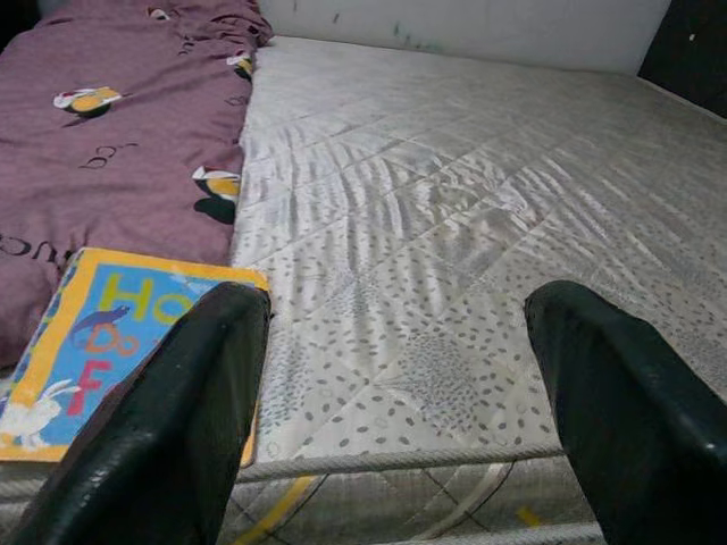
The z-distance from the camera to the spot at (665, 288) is 54.7 cm.
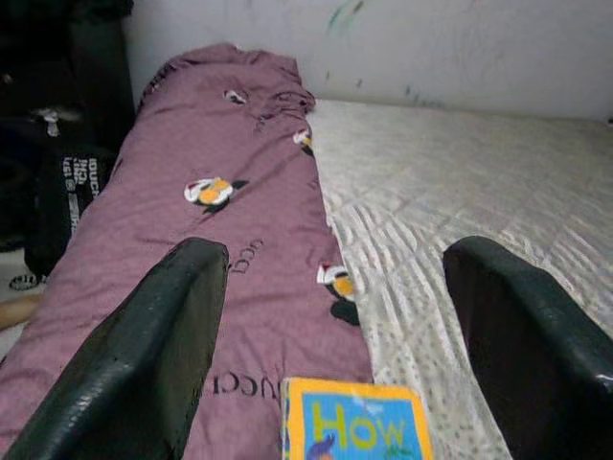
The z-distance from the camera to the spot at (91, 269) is 56.9 cm.
